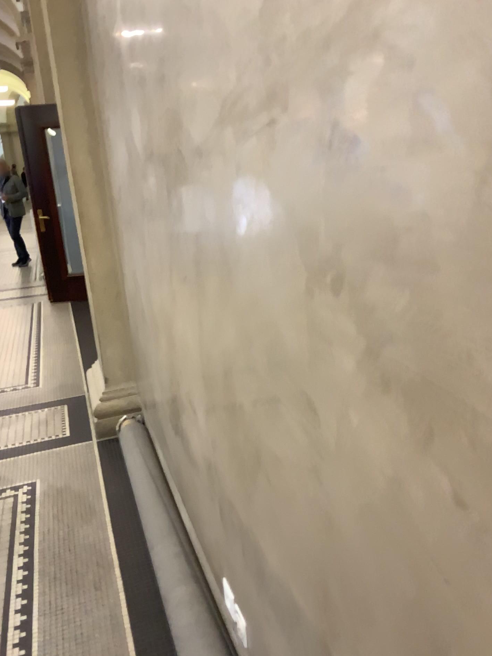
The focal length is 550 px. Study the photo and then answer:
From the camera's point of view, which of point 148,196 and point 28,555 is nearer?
point 148,196

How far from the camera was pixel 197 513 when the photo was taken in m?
1.87

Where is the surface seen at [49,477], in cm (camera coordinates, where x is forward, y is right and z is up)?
(282, -101, -77)

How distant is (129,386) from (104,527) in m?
0.94

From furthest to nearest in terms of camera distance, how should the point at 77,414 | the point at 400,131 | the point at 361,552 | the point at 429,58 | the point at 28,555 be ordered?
the point at 77,414
the point at 28,555
the point at 361,552
the point at 400,131
the point at 429,58

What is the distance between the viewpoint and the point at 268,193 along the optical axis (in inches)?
32.3

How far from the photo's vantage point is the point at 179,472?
2050 millimetres

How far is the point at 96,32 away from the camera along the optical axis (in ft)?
7.77

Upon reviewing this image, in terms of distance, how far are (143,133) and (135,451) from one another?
1.60 metres

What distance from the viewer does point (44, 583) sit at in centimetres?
210

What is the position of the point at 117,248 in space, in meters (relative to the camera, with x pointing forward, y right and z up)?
(2.76, -0.65, 0.40)

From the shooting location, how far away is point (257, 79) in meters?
0.78

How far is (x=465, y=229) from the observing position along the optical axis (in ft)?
1.41

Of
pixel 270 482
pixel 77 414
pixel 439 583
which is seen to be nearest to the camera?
pixel 439 583

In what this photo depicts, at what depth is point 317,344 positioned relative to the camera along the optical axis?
2.43 ft

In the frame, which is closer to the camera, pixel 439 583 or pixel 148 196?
pixel 439 583

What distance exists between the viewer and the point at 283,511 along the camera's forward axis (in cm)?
99

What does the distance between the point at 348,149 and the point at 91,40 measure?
96.5 inches

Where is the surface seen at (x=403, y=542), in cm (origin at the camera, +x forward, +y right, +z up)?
(60, 17, -24)

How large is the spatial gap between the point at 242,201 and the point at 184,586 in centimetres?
145

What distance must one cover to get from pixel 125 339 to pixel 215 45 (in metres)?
2.28

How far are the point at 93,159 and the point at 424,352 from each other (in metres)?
2.95

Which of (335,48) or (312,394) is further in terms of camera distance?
(312,394)
